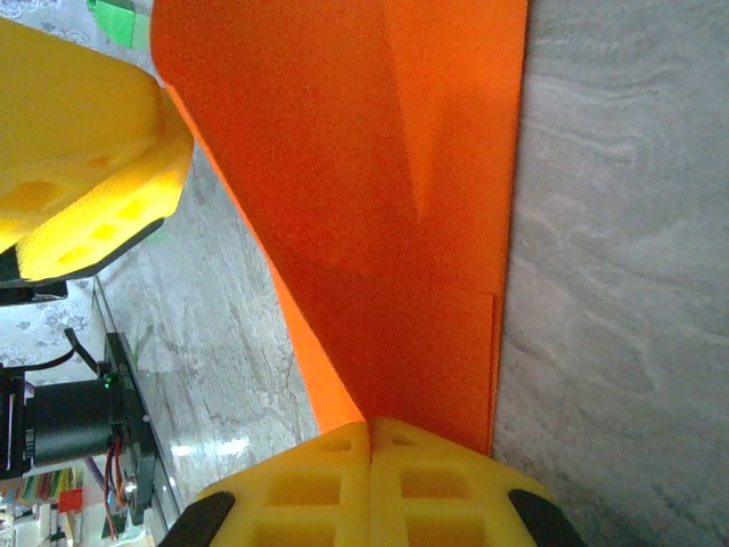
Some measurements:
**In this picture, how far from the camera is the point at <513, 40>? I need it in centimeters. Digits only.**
7.6

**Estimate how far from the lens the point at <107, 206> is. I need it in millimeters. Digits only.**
107

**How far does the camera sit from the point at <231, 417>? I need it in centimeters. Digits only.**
18.7

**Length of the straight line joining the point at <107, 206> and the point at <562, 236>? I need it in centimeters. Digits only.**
10.1

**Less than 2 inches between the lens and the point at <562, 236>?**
No.

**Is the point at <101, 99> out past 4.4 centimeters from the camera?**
Yes.

